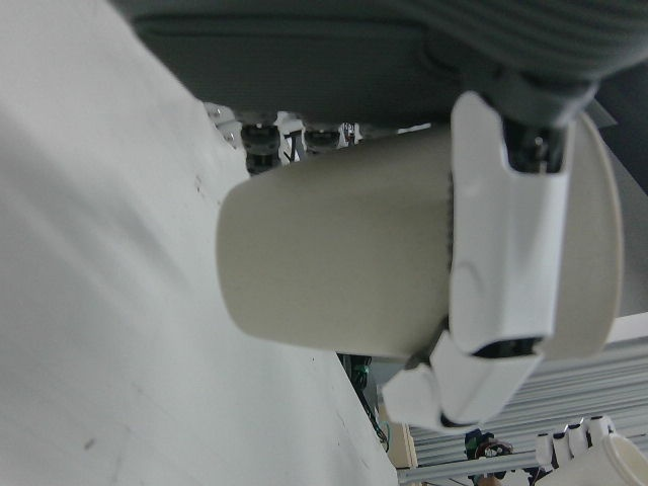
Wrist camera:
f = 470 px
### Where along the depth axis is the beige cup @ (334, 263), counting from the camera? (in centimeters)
around 11.3 cm

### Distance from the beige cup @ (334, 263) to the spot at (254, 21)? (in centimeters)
around 5.6 cm

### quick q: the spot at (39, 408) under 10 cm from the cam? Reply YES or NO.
NO

